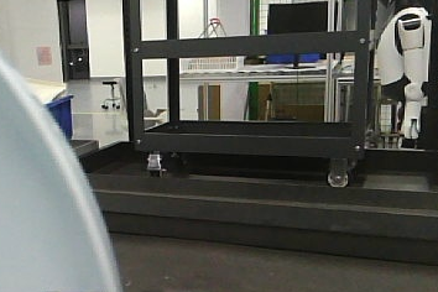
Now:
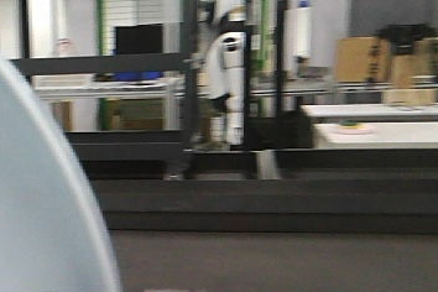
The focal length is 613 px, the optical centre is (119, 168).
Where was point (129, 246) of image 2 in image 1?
[285, 274]
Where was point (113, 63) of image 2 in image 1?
[266, 44]
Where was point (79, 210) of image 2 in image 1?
moved
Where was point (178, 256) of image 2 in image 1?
[348, 290]
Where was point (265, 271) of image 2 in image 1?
out of view
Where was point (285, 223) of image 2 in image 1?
out of view
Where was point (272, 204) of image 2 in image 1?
out of view
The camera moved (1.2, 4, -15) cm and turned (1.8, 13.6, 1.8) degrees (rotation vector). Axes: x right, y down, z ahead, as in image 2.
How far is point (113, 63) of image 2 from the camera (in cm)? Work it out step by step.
Match in image 1: (266, 44)
Lens distortion: small
With the camera's turn undone = (266, 44) rotated by (-1.8, -13.6, -1.8) degrees = (114, 65)
Disparity in y = 65 - 63 = 2 px, too small to triangulate
Estimated depth: about 182.5 cm
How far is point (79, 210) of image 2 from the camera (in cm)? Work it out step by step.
Match in image 1: it moved, so can't triangulate
Estimated depth: about 12.0 cm
